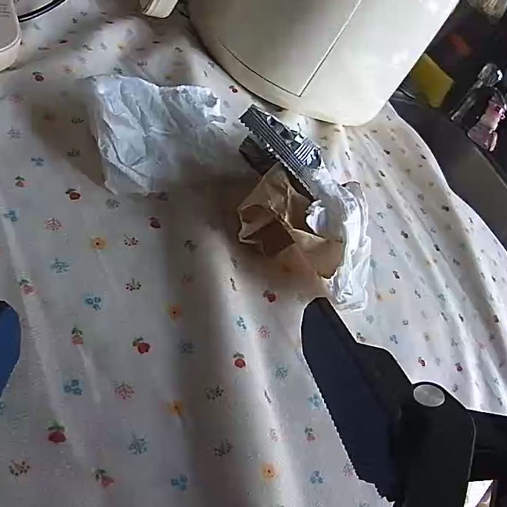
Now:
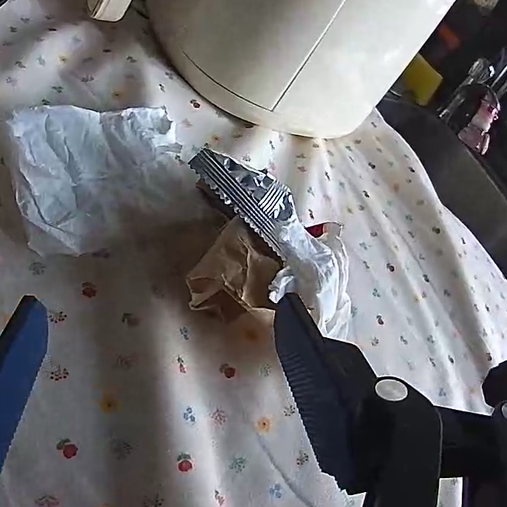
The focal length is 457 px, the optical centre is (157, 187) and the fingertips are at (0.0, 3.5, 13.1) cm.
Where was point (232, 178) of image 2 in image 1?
[273, 131]
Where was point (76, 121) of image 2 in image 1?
[143, 89]
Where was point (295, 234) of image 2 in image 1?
[324, 177]
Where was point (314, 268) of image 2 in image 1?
[340, 202]
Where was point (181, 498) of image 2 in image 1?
[237, 391]
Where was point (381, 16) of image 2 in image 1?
[391, 21]
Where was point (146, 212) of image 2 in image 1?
[201, 163]
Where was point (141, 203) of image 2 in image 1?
[197, 157]
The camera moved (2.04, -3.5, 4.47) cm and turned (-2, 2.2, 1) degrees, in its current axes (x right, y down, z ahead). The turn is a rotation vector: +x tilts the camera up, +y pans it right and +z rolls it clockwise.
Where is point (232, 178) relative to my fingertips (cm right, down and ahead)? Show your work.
Match in image 1: (273, 131)
Lens distortion: small
Corrected for the turn = (273, 131) rotated by (2, -2.2, -1) degrees = (254, 113)
Shift in y = 113 - 178 = -65 px
Pixels from centre = 113 - 187 = -74 px
Depth = (focal length · move down - pixels from centre · move ahead) / shift = (457 · (-3.5) - (-74) · 4.47) / (-65) = (-1599.5 - (-330.78)) / (-65) = -1268.72 / (-65) = 19.5 cm
Right of the camera = (x - centre x) · depth / focal length = (232 - 157) · 19.5 / 457 = 3.2 cm
Down from the camera = (y - centre y) · depth / focal length = (178 - 187) · 19.5 / 457 = -0.4 cm
From the fingertips = (right, down, depth) - fingertips = (3.2, -0.4, 19.5) - (0.0, 3.5, 13.1) = (3.2, -3.9, 6.4) cm
Between the fingers? no
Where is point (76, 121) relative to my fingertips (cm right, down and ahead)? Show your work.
Match in image 1: (143, 89)
Lens distortion: small
Corrected for the turn = (143, 89) rotated by (2, -2.2, -1) degrees = (123, 72)
Shift in y = 72 - 121 = -49 px
Pixels from centre = 72 - 187 = -115 px
Depth = (focal length · move down - pixels from centre · move ahead) / shift = (457 · (-3.5) - (-115) · 4.47) / (-49) = (-1599.5 - (-514.05)) / (-49) = -1085.45 / (-49) = 22.2 cm
Right of the camera = (x - centre x) · depth / focal length = (76 - 157) · 22.2 / 457 = -3.9 cm
Down from the camera = (y - centre y) · depth / focal length = (121 - 187) · 22.2 / 457 = -3.2 cm
From the fingertips = (right, down, depth) - fingertips = (-3.9, -3.2, 22.2) - (0.0, 3.5, 13.1) = (-3.9, -6.7, 9.1) cm
Between the fingers? no
